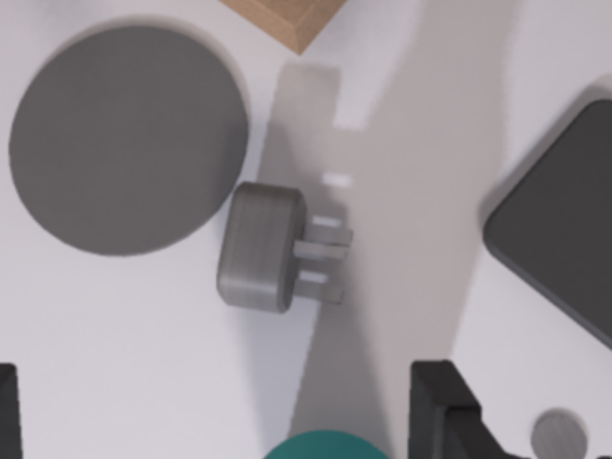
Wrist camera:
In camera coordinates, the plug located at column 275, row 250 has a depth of 28.0 cm.
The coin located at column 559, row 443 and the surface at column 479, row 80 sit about 14.2 cm from each other.
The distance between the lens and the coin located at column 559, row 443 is 28.8 cm.
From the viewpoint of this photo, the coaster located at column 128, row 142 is 33.0 cm away.
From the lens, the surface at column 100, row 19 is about 35.1 cm away.
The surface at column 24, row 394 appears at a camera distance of 31.0 cm.
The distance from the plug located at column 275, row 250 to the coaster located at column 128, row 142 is 9.1 cm.
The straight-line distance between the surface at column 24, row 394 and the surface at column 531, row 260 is 19.9 cm.
